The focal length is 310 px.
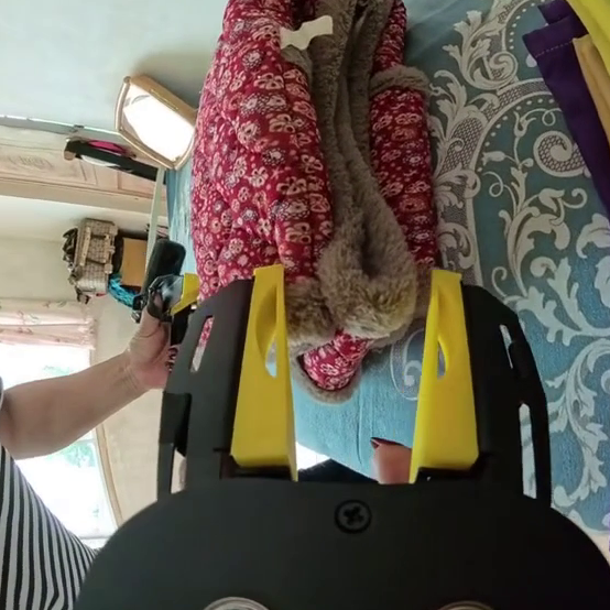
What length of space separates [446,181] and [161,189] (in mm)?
1329

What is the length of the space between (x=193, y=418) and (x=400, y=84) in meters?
0.24

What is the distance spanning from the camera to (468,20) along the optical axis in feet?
0.51

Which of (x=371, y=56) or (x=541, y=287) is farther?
(x=371, y=56)

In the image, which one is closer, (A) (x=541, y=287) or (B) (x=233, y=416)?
(B) (x=233, y=416)

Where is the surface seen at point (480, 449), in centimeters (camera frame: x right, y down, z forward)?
(3.9, 3.4, 5.9)

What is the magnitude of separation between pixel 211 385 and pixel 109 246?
2608 millimetres

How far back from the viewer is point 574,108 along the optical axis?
102mm

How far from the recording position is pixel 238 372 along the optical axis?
81 mm

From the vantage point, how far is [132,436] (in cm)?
280.3

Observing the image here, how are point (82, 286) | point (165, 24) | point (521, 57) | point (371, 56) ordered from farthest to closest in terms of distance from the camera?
point (82, 286) > point (165, 24) > point (371, 56) > point (521, 57)

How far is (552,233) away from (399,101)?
140 millimetres

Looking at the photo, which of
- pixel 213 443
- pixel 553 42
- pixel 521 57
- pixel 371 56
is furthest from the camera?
pixel 371 56

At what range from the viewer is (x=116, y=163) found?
1175 millimetres

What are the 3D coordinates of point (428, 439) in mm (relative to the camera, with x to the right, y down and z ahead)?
(27, 31, 64)

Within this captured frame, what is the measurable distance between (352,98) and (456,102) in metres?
0.08

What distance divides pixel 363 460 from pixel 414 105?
0.29 m

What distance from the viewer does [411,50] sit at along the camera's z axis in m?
0.21

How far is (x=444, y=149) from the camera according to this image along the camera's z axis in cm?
19.2

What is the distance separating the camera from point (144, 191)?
187.3 cm

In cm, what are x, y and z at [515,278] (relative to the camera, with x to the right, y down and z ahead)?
(12.1, -1.4, 15.1)

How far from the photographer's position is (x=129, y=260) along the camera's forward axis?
2355 mm

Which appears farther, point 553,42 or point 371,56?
point 371,56
